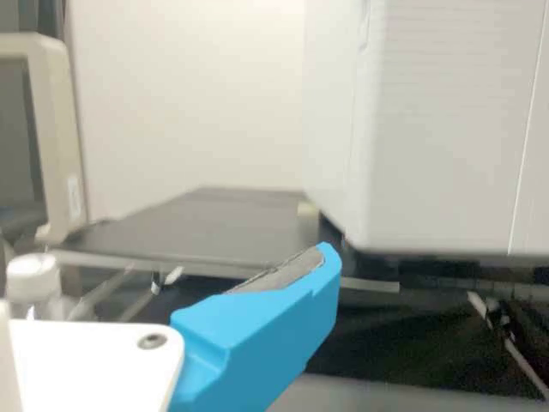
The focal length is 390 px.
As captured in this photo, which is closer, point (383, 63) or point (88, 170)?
point (383, 63)

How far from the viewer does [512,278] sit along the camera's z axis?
37.0cm

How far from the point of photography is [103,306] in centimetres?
66.4

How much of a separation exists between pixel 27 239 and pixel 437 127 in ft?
1.56

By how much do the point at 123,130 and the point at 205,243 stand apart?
2.547 feet

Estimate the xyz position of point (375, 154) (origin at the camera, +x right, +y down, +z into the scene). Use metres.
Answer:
(0.079, -0.040, 0.303)

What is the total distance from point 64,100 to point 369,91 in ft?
1.14

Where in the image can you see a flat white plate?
(95,365)

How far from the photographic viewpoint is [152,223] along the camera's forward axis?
22.79 inches

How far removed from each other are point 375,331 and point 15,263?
18.74 inches

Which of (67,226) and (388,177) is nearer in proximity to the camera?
(388,177)

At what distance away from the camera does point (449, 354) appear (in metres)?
0.53

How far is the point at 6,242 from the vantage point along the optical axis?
451 millimetres

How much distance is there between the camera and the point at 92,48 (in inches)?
42.99

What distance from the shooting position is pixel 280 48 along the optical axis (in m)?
1.00

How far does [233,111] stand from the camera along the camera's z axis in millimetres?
1055

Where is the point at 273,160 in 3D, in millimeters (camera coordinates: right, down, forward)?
(-3, -125, 1063)

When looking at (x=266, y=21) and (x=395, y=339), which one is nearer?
(x=395, y=339)
